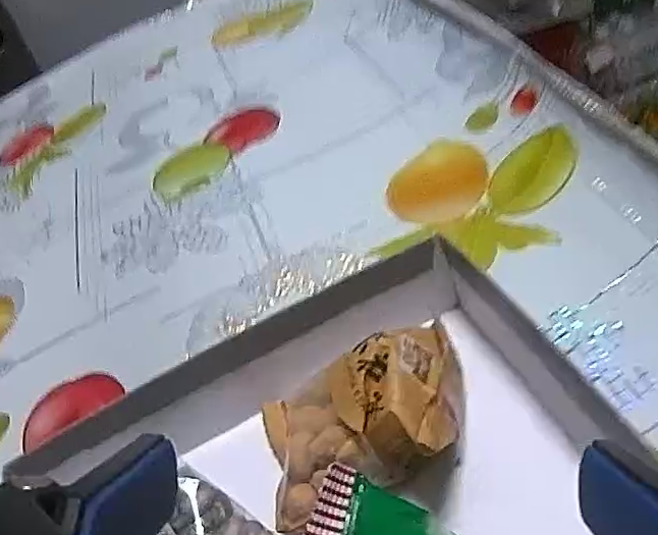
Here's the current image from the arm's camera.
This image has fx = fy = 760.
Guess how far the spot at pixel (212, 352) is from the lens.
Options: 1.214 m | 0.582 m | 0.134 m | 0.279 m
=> 0.279 m
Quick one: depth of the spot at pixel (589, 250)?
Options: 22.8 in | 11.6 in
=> 11.6 in
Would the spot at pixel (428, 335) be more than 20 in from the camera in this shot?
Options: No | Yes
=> No
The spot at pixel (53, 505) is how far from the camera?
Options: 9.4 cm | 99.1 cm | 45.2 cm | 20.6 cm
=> 9.4 cm
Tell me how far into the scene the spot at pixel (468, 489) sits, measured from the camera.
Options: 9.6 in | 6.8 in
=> 9.6 in
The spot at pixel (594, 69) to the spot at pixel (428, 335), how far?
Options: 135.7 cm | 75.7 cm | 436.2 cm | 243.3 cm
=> 135.7 cm
